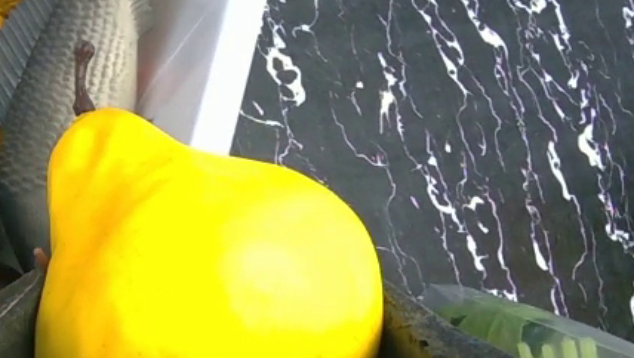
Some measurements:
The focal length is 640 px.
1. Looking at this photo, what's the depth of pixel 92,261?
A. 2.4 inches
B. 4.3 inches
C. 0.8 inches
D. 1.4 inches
B
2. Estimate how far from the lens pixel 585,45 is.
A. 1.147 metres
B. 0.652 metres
B
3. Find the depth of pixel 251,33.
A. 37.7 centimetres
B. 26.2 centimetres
B
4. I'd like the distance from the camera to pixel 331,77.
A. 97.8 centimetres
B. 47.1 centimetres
B
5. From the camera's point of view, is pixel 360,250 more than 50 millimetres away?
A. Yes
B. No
A
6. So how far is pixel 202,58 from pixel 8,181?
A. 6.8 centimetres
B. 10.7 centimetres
B
